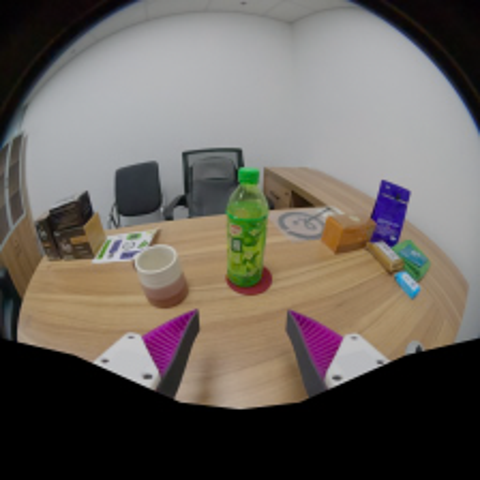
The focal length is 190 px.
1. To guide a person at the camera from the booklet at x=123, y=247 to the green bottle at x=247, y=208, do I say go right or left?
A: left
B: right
B
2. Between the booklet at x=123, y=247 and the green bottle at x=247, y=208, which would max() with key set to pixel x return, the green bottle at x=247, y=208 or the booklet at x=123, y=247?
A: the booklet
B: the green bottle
B
